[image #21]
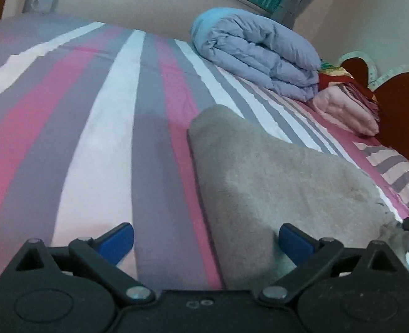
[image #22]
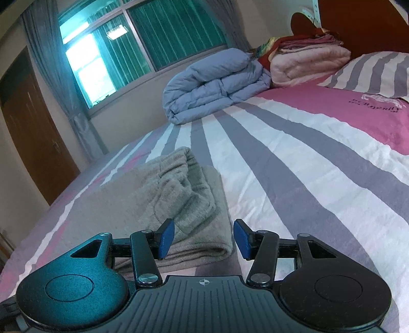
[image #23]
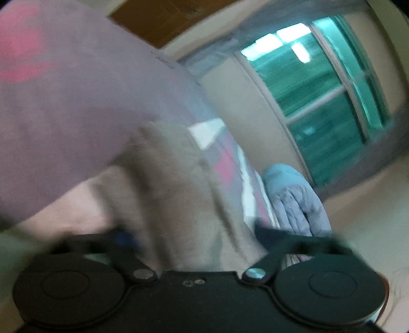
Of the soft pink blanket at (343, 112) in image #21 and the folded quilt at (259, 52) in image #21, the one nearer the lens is the folded quilt.
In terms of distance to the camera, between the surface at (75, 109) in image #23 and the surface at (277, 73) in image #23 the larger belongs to the surface at (277, 73) in image #23.
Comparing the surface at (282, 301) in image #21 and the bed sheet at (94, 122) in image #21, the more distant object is the bed sheet at (94, 122) in image #21.
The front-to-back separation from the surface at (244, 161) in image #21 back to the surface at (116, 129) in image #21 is 1.6 inches.
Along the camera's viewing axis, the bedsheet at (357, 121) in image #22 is 10.4 inches out.
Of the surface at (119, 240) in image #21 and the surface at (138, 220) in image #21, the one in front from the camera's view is the surface at (119, 240) in image #21.
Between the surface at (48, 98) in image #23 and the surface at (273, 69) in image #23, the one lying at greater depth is the surface at (273, 69) in image #23.
